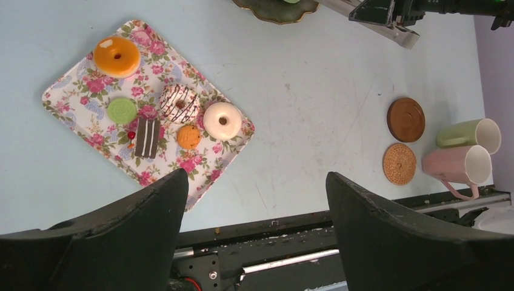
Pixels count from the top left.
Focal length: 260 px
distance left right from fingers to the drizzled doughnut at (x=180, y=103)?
Roughly 13.1 cm to the left for the drizzled doughnut at (x=180, y=103).

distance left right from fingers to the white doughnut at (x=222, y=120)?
Roughly 6.4 cm to the left for the white doughnut at (x=222, y=120).

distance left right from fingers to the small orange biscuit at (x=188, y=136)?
Roughly 12.2 cm to the left for the small orange biscuit at (x=188, y=136).

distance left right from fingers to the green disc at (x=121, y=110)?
Roughly 22.8 cm to the left for the green disc at (x=121, y=110).

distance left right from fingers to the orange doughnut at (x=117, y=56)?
Roughly 22.7 cm to the left for the orange doughnut at (x=117, y=56).

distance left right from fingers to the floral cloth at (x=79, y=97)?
Roughly 29.2 cm to the left for the floral cloth at (x=79, y=97).

